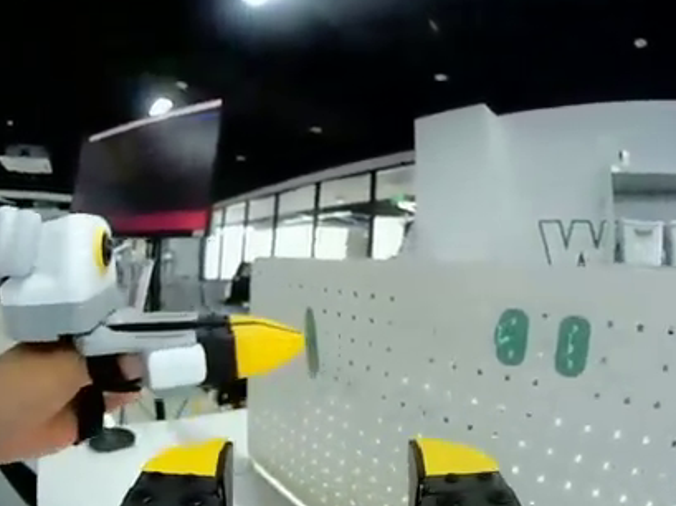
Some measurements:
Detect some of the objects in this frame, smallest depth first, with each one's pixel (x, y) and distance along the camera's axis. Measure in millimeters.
green oval plastic piece: [572, 348], 204 mm
green oval plastic piece: [511, 329], 244 mm
black computer mouse: [113, 439], 534 mm
black television screen: [149, 176], 828 mm

